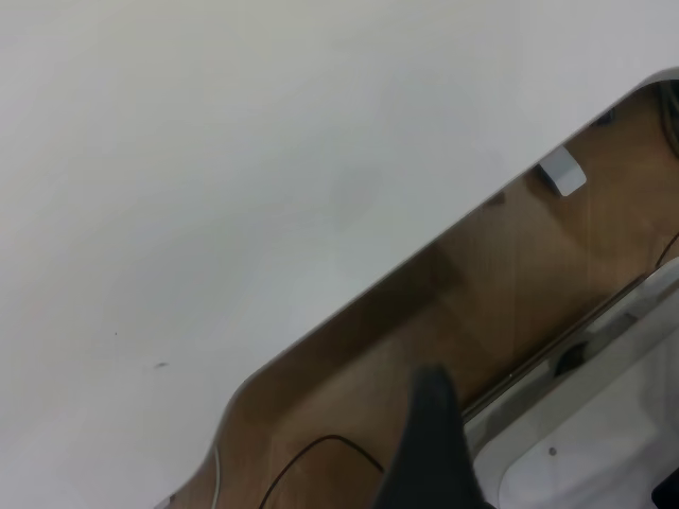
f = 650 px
**Question:** Quick one: depth of the brown floor located at (509, 276), in centimeters?
**Answer:** 121.3

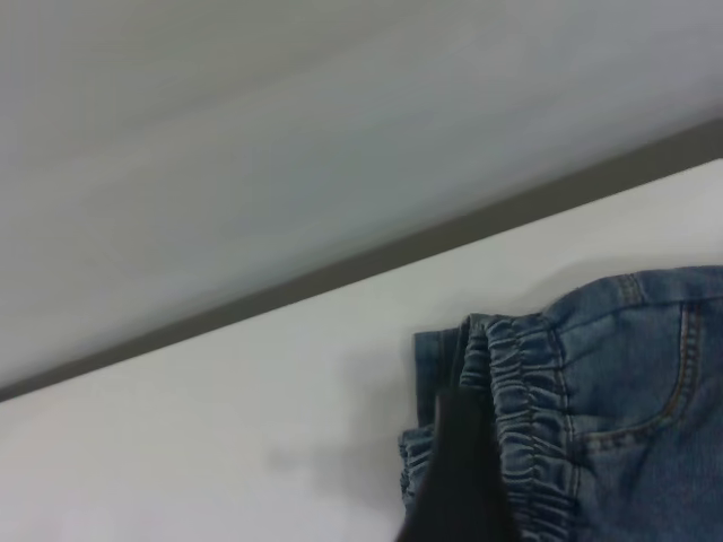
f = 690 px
**Question:** Quick one: depth of the spot at pixel (242, 490), in centimeters?
**Answer:** 41.5

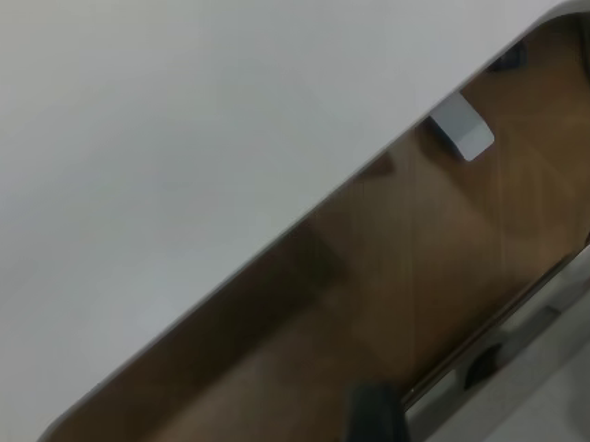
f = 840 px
**Question:** Quick one: depth of the spot at pixel (30, 91), in centimeters?
**Answer:** 37.6

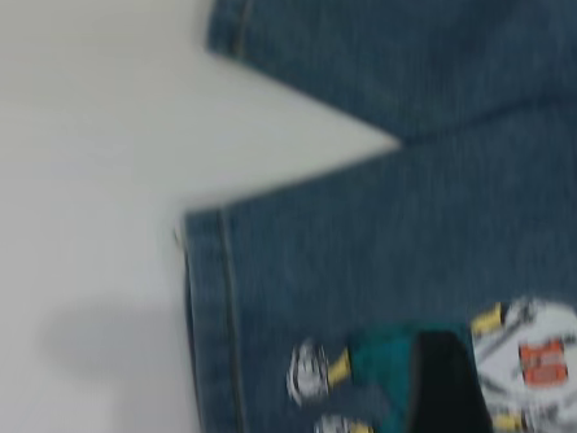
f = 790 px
**Question:** Quick one: depth of the spot at pixel (77, 367), in centimeters?
**Answer:** 32.2

